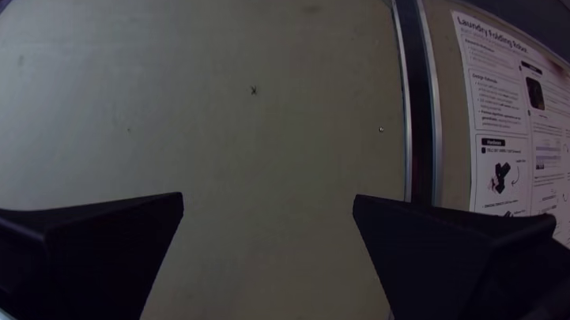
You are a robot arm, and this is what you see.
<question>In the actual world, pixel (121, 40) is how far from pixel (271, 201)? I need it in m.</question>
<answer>0.563 m.</answer>
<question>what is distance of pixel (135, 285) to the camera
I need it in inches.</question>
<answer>2.7 in.</answer>
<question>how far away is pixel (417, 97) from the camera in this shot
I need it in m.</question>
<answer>0.627 m.</answer>
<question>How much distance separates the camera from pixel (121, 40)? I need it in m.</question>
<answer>0.568 m.</answer>
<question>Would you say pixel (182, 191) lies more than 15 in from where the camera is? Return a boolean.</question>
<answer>True</answer>
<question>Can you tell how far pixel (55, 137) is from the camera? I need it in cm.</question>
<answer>52.9 cm.</answer>
